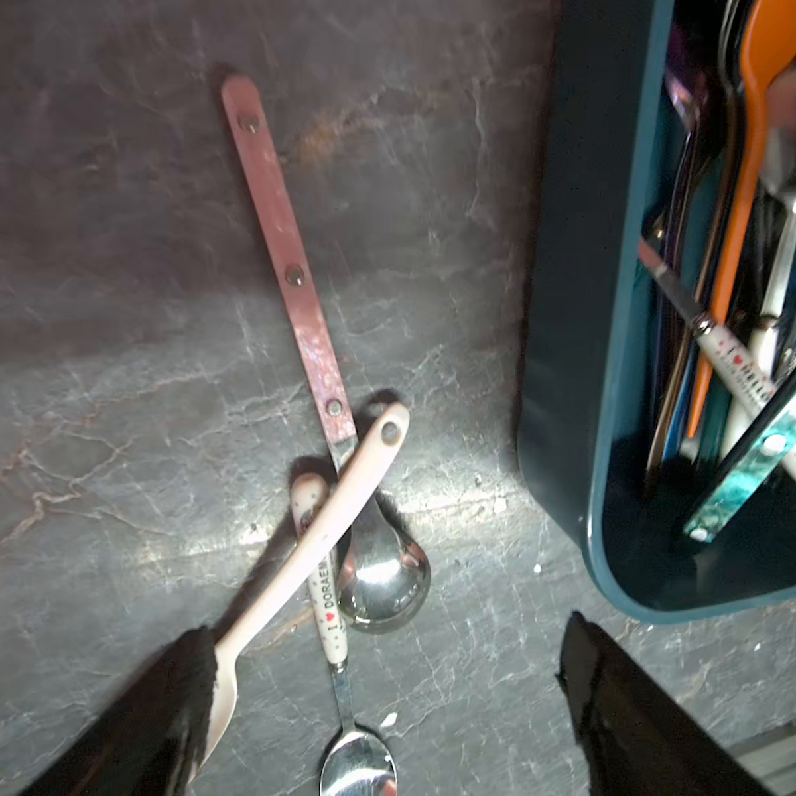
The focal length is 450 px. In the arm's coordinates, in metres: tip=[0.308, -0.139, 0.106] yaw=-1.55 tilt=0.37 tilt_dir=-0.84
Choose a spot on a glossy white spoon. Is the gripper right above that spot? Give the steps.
Glossy white spoon: pixel (311, 544)
Where the gripper would land: (333, 490)
Gap right in the image: about -0.009 m
Gap up in the image: about -0.019 m
Image right, in the arm's axes = (cos(yaw), sin(yaw)) = (cos(-1.55), sin(-1.55)) = (0.021, -1.000)
Image up, in the arm's axes = (-sin(yaw), cos(yaw)) = (1.000, 0.021)
Move = gap right * image right + gap up * image up = -0.009 * (0.021, -1.000) + (-0.019) * (1.000, 0.021) = (-0.019, 0.009) m
Target = tip + move = (0.308, -0.139) + (-0.019, 0.009) = (0.289, -0.130) m
Length of the move = sqrt((-0.019)^2 + 0.009^2) = 0.021 m
Lined up (within 0.02 m)? 0.021 >= 0.02, so no
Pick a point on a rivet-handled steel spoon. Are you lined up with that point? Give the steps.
Rivet-handled steel spoon: pixel (284, 275)
Where the gripper would land: (333, 490)
Gap right in the image: about -0.013 m
Gap up in the image: about 0.073 m
Image right, in the arm's axes = (cos(yaw), sin(yaw)) = (cos(-1.55), sin(-1.55)) = (0.021, -1.000)
Image up, in the arm's axes = (-sin(yaw), cos(yaw)) = (1.000, 0.021)
Move = gap right * image right + gap up * image up = -0.013 * (0.021, -1.000) + 0.073 * (1.000, 0.021) = (0.073, 0.015) m
Target = tip + move = (0.308, -0.139) + (0.073, 0.015) = (0.381, -0.124) m
Length of the move = sqrt(0.073^2 + 0.015^2) = 0.075 m
Lined up (within 0.02 m)? 0.075 >= 0.02, so no
